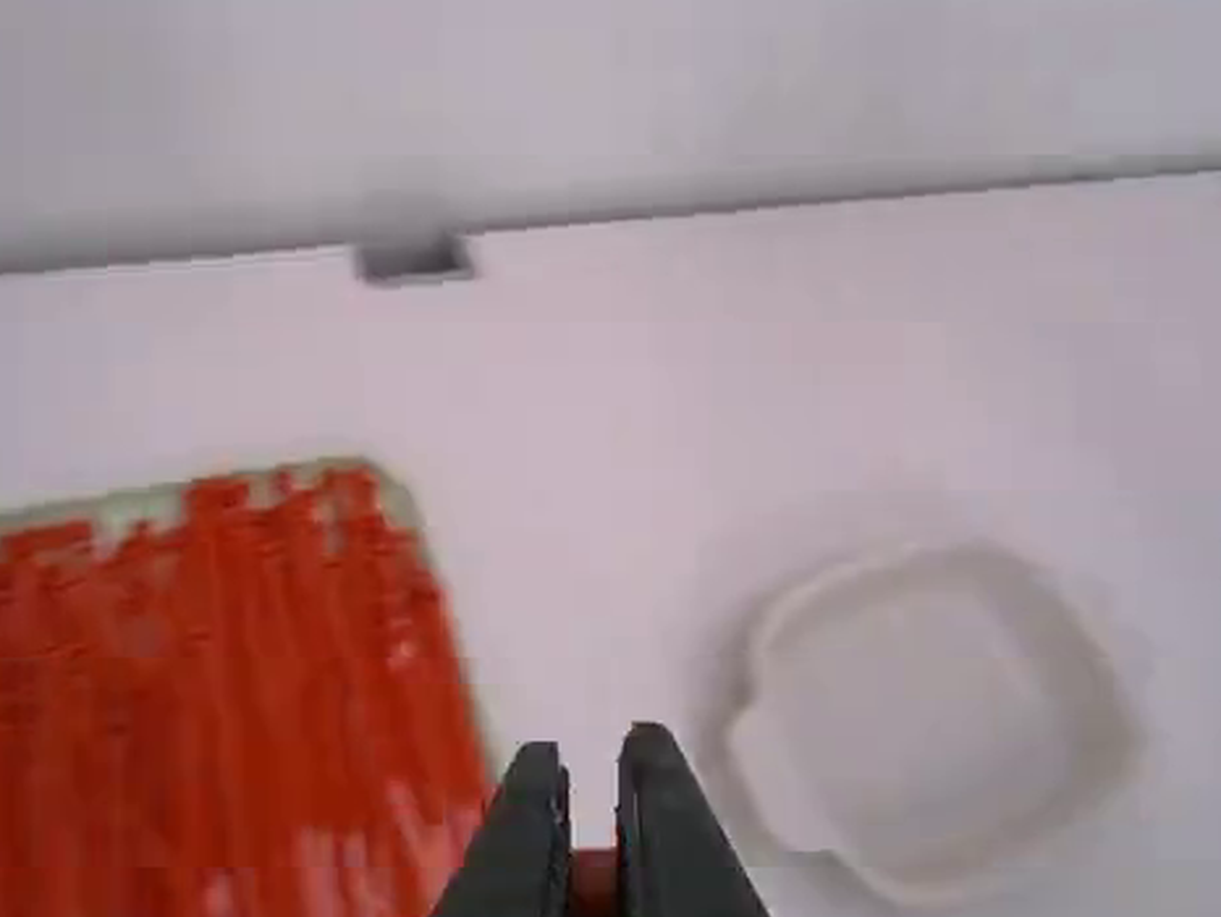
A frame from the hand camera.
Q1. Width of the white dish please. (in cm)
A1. 14.5

